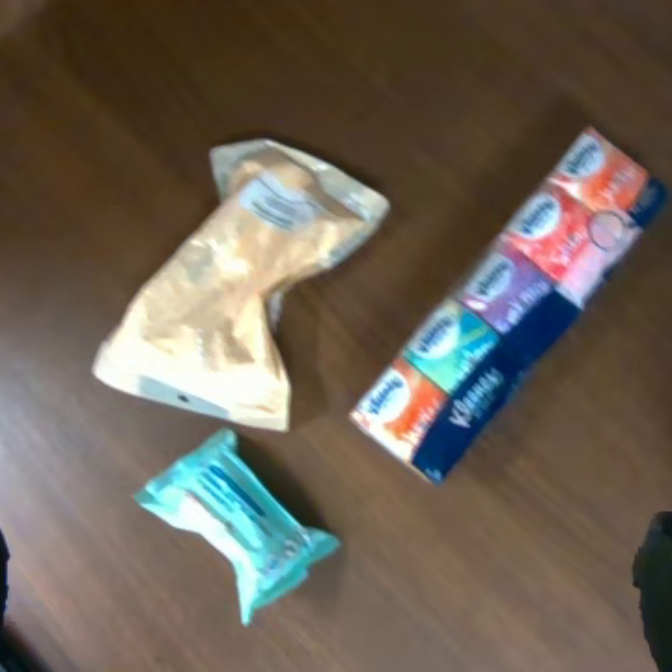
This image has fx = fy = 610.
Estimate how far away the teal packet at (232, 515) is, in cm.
41.4
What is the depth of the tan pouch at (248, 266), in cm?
46.8
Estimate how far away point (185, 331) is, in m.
0.435
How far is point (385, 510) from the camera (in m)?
0.437
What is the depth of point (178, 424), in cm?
45.0
